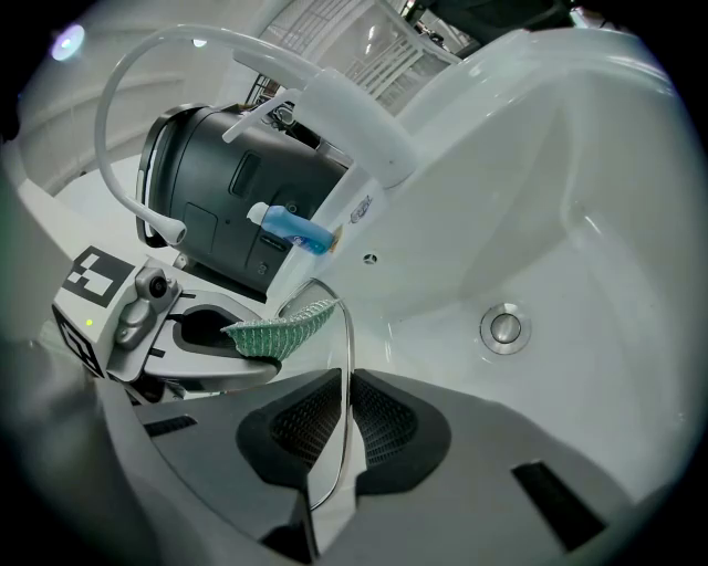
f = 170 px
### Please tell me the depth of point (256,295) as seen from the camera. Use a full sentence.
Point (256,295) has a depth from the camera of 61.7 cm.

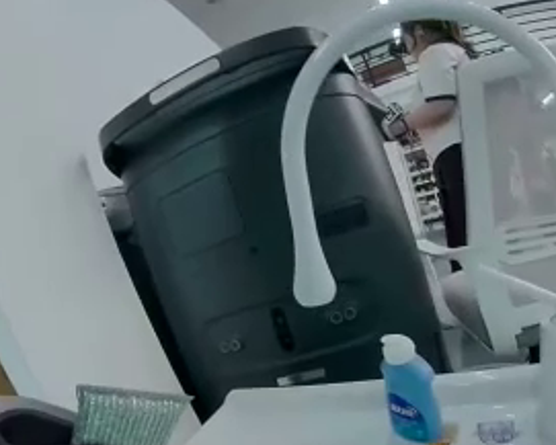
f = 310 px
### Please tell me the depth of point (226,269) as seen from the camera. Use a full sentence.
Point (226,269) has a depth from the camera of 56.8 cm.

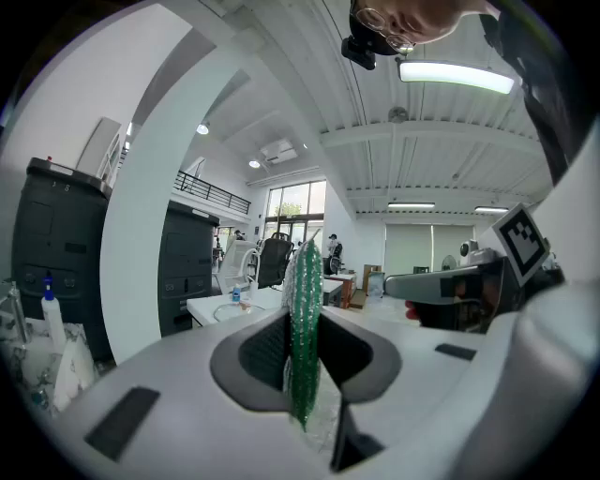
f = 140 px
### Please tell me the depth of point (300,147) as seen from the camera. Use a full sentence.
Point (300,147) has a depth from the camera of 491.2 cm.

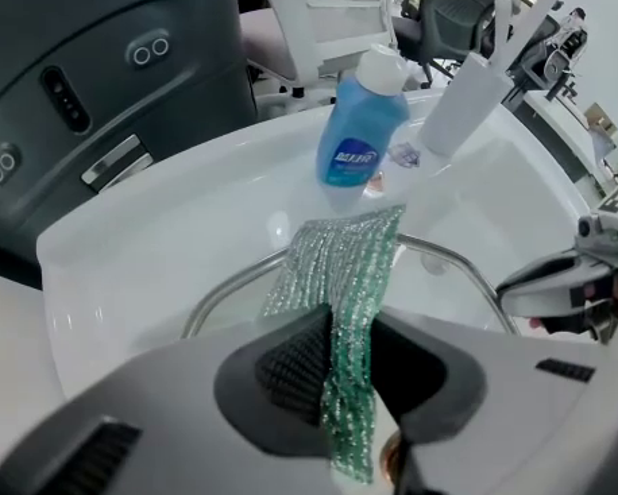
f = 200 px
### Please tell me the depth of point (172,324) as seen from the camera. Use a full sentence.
Point (172,324) has a depth from the camera of 13.7 cm.

